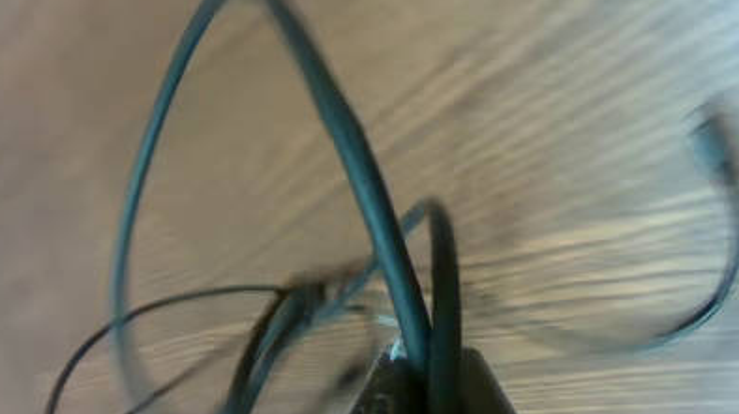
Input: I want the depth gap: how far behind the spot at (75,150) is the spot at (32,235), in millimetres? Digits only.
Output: 123
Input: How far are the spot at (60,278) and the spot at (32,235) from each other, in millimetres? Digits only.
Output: 70
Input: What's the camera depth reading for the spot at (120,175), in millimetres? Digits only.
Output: 633
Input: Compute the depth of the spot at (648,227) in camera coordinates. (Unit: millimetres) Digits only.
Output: 305
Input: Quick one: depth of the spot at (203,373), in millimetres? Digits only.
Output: 630
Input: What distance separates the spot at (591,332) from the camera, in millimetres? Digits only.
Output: 344
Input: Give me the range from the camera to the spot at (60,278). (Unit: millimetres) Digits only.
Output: 782
